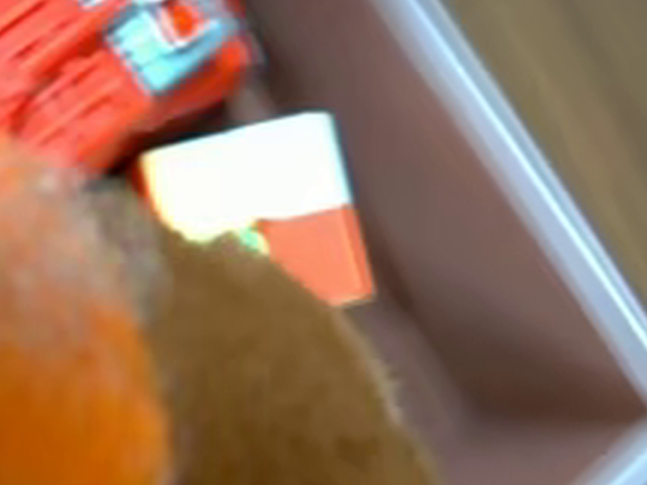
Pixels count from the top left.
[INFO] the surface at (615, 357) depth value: 24.6 centimeters
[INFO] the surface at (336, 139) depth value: 28.7 centimeters
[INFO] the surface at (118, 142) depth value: 22.7 centimeters
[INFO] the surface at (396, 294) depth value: 31.1 centimeters
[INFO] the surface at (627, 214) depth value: 35.9 centimeters
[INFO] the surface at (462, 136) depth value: 24.4 centimeters
